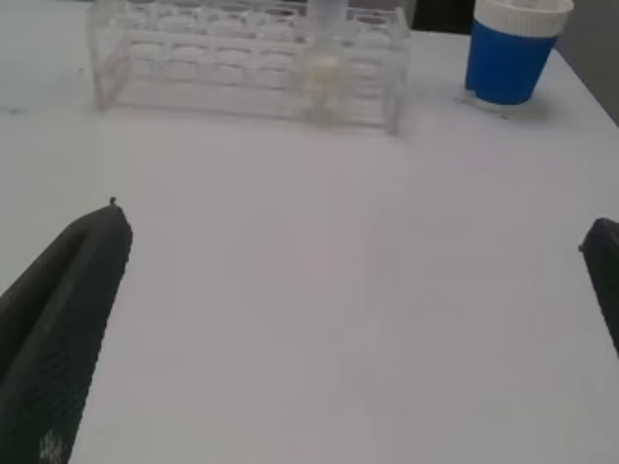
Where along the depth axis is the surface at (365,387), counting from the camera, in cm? Roughly 27.9 cm
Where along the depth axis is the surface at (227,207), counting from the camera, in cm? Roughly 38.5 cm
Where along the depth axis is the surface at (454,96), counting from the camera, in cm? Roughly 53.9 cm
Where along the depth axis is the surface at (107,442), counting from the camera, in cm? Roughly 24.6 cm
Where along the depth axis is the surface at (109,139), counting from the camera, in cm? Roughly 43.9 cm
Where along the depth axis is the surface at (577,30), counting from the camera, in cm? Roughly 152.0 cm
